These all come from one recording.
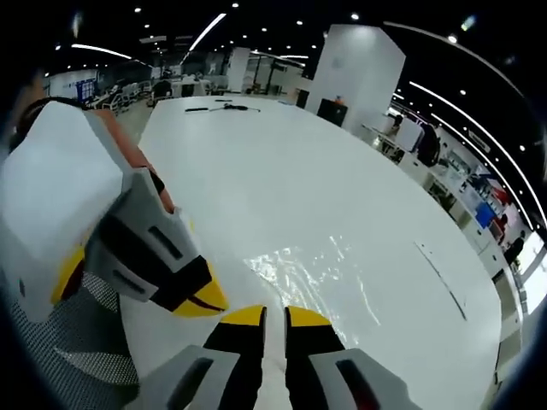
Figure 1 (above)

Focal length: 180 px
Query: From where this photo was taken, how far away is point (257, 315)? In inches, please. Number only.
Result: 3.5
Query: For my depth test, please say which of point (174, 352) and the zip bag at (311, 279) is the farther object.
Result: zip bag at (311, 279)
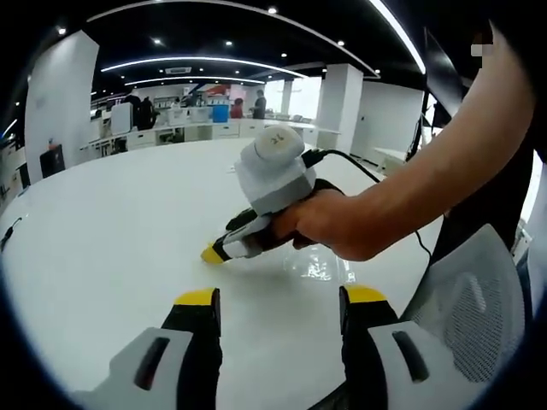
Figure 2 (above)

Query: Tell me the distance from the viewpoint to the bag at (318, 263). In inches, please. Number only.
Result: 11.0
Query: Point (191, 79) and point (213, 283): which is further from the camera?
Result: point (191, 79)
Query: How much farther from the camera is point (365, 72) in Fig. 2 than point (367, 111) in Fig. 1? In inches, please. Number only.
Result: 57.4
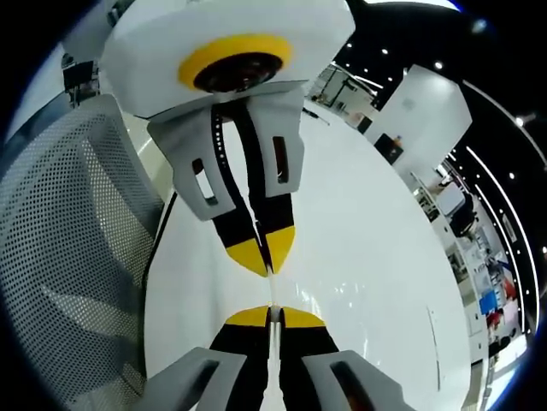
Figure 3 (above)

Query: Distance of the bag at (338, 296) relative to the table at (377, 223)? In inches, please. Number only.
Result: 11.0
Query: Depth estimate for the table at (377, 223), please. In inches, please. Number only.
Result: 16.7
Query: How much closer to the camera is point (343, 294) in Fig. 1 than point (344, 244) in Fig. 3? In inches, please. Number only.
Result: 3.3
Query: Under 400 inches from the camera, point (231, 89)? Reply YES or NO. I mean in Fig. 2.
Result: YES
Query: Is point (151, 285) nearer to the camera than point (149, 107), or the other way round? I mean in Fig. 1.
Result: point (151, 285)
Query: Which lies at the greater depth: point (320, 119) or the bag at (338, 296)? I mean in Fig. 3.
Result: point (320, 119)
